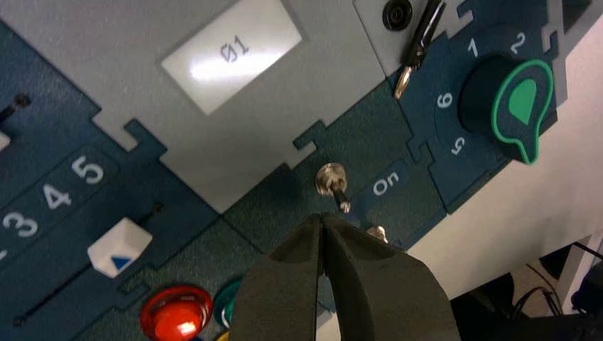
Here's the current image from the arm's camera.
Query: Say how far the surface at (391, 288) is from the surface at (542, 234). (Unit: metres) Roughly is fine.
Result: 0.49 meters
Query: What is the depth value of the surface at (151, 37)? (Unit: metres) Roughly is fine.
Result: 0.11 meters
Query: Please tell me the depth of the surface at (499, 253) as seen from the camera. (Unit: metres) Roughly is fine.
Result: 0.41 meters
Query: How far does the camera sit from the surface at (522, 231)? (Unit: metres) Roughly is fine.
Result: 0.41 meters
